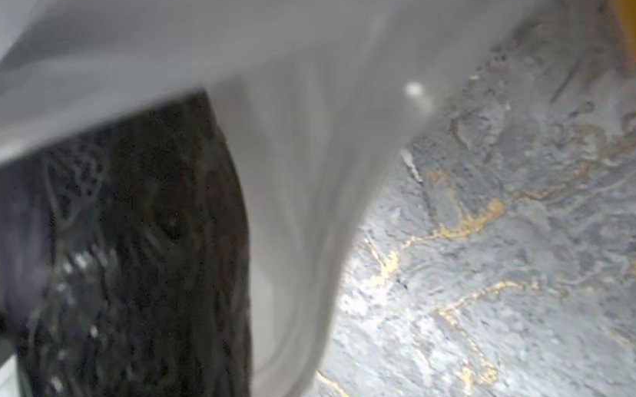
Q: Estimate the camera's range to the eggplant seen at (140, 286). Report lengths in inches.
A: about 2.6 inches
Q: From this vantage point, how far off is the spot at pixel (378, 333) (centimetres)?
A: about 19.0 centimetres
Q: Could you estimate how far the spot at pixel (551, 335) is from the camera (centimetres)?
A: about 17.3 centimetres
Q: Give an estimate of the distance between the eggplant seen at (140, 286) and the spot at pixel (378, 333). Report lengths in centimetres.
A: about 13.5 centimetres
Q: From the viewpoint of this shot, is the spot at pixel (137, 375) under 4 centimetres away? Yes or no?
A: no
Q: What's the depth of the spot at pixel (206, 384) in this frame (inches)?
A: about 2.8 inches
